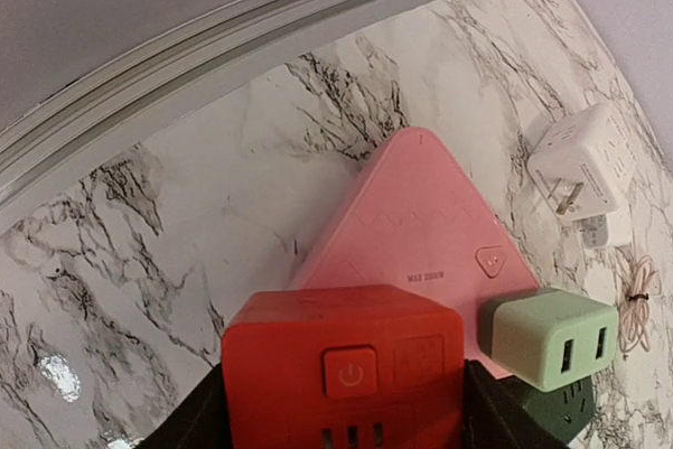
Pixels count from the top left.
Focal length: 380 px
1. Suppose the red plug and the light green USB plug cube @ [553, 336] switched positions. On which side of the red plug would the light green USB plug cube @ [553, 336] then be, right or left?
left
2. With image rows numbered from the top starting at zero, is the row number of the white adapter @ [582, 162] larger than that of the red plug?
no
3. On a slide of this picture viewed from its reverse side, which way from the pink power strip is the white adapter, right or left?
left
4. If you reflected this image in a mirror held along its bottom edge, would the reflection show the red plug to the right or left of the light green USB plug cube @ [553, 336]?
left
5. Which of the pink power strip or the light green USB plug cube @ [553, 336] sits with a smaller gap to the image's upper border?
the pink power strip
6. If this image loads line by line from the top down, which of the pink power strip or the red plug appears on screen first?
the pink power strip
